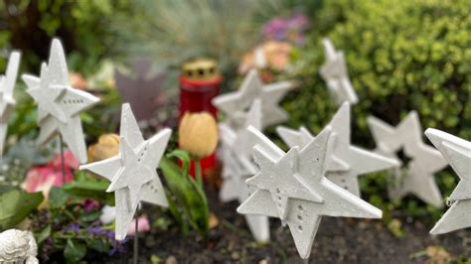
Q1. distance camera the red grave candle
No need to be exact.
A1. Close to 5ft.

Q2. distance camera the golden candle lid
No need to be exact.
A2. Close to 5ft.

Q3. distance camera the thin metal rod at x=62, y=159
No need to be exact.
A3. Close to 4ft.

Q4. distance camera the spot at pixel x=89, y=215
No need to be exact.
A4. Close to 4ft.

Q5. distance camera the spot at pixel x=394, y=38
No need to be exact.
A5. Close to 5ft.

Q6. distance camera the spot at pixel x=392, y=25
No need to be exact.
A6. Close to 5ft.

Q7. What is the distance between the camera and the spot at pixel x=452, y=146? No need to be exact.
A7. It's about 4ft away.

Q8. Distance between the golden candle lid at x=200, y=69 and the spot at pixel x=392, y=25 please
No need to be exact.
A8. Around 1ft, point to point.

